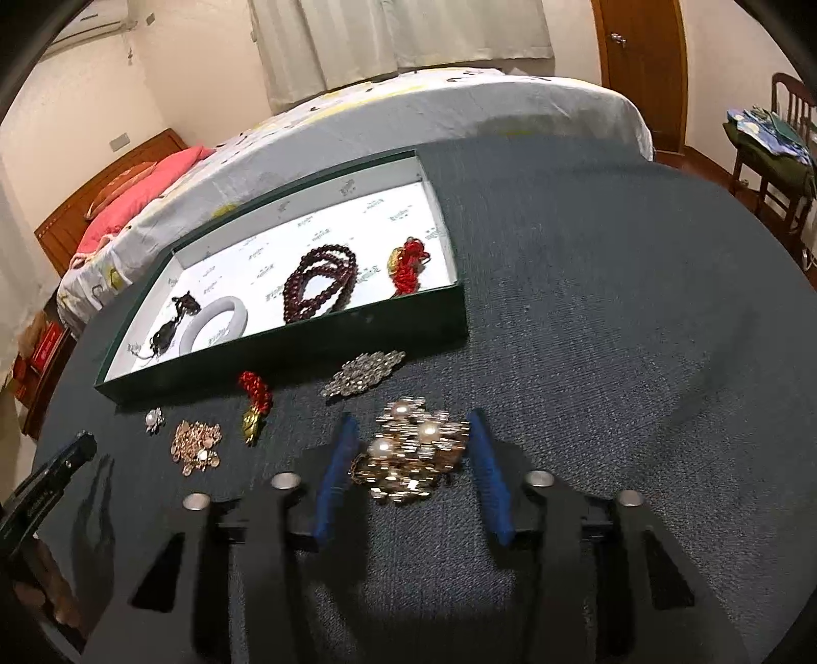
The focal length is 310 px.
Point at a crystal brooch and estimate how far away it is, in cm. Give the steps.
Location: (364, 379)
Edges: (322, 396), (401, 351)
Apparent span = sqrt((401 - 322)**2 + (396 - 351)**2) = 91 px
Physical span ~ 4.4 cm
Distance from the camera = focal length * physical span / apparent span = 310 * 4.4 / 91 = 15.0 cm
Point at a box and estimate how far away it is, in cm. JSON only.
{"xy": [286, 358], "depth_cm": 15.8}
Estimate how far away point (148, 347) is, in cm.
23.8
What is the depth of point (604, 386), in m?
0.121
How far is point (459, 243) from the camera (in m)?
0.207
